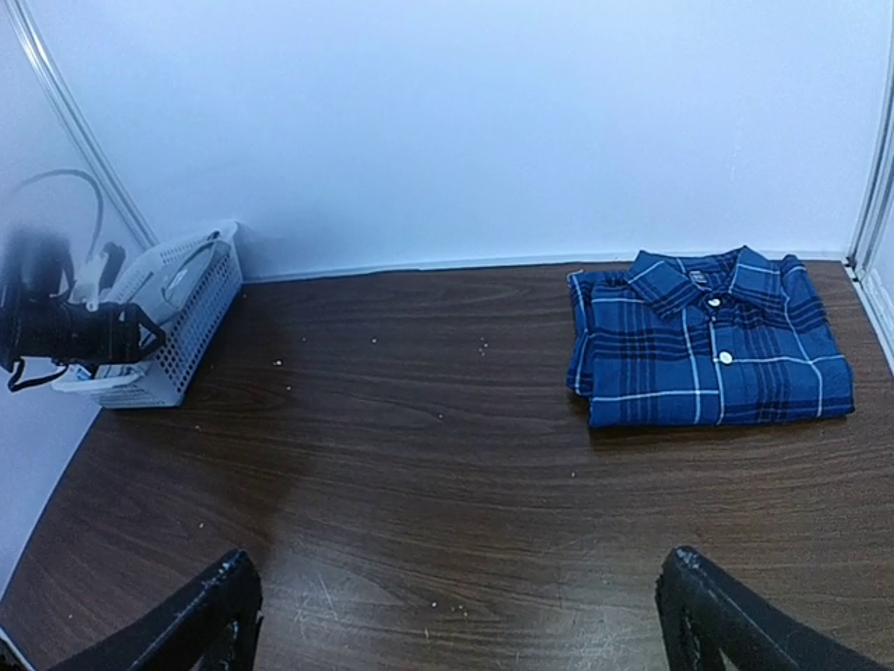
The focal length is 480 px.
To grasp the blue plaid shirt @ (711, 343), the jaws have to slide right.
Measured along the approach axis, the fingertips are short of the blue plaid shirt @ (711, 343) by 11.8 inches.
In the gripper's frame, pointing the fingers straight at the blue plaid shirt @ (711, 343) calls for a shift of 9.4 inches to the right and 3.2 inches down.
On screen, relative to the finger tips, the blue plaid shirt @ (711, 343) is higher.
